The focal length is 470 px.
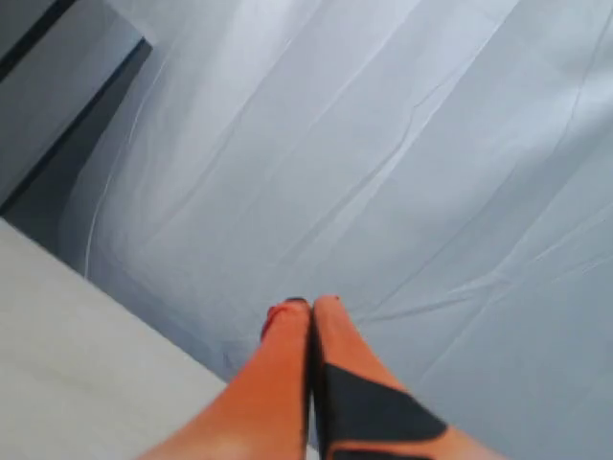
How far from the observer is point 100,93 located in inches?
40.12

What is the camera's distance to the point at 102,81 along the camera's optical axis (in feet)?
3.312

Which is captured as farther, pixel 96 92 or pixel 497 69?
pixel 96 92

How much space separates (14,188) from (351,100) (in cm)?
77.0

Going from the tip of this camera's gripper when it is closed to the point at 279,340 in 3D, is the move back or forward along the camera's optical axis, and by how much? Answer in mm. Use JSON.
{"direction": "back", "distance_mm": 27}

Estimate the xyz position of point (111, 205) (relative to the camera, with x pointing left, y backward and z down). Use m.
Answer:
(0.314, -0.768, -0.005)

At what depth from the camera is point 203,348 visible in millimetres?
769

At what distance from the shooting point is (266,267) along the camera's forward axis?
2.491 feet

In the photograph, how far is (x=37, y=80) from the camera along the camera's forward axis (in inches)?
39.24

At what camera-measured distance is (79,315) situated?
586 millimetres

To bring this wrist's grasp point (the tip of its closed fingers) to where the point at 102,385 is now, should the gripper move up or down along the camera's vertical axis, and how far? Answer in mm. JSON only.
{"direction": "down", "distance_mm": 157}

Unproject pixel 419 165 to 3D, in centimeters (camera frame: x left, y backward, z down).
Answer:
(-18.1, -75.0, -6.8)

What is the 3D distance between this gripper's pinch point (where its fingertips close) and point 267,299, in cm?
66.1

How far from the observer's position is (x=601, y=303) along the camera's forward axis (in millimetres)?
804

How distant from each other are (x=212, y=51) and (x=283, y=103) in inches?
5.20

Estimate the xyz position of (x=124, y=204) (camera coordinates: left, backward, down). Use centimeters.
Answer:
(29.0, -75.9, -0.6)

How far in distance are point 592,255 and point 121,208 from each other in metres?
0.777

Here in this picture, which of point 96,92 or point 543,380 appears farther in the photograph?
point 96,92

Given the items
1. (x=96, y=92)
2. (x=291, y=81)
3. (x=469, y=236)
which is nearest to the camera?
(x=291, y=81)

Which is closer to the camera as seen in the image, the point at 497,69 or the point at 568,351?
the point at 497,69

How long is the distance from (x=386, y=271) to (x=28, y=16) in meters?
0.682

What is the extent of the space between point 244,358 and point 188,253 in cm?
19.9

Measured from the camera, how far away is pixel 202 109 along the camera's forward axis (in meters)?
0.720

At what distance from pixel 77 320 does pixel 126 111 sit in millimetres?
360

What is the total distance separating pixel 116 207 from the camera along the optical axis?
30.07 inches

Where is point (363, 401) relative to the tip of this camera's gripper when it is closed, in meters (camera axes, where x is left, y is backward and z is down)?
(-0.007, 0.047, -0.002)

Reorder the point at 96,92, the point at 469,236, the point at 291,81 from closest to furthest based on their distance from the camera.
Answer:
the point at 291,81 → the point at 469,236 → the point at 96,92
